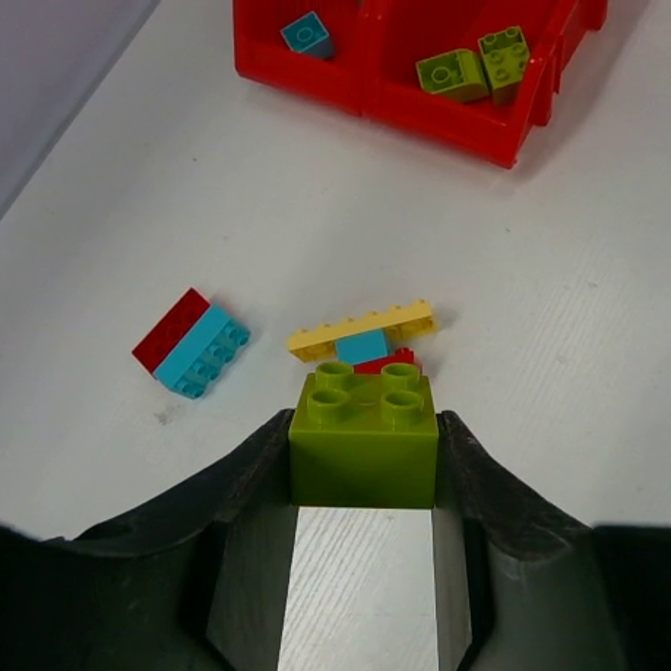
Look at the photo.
If this photo were printed as a transparency, would the small red plastic brick at column 152, row 350 appear on the left or right when viewed face-up?
left

If you number the objects in this photo along a horizontal line so that the small red plastic brick at column 152, row 350 gets a smaller number than the lime green brick at column 364, row 430, do you start counting from the left or right?
left

Suppose an object were set at the exact midpoint of the lime green brick at column 364, row 430 and the cyan brick at column 208, row 347. Would it show up left of the lime green brick at column 364, row 430 in the image?
yes

Suppose the picture is shown in a mirror. Does the cyan brick at column 208, row 347 then appear on the right?
yes

In a re-render with exponential distance fog, which would show weaker contrast, the cyan brick at column 208, row 347 or the lime green brick at column 364, row 430?
the cyan brick

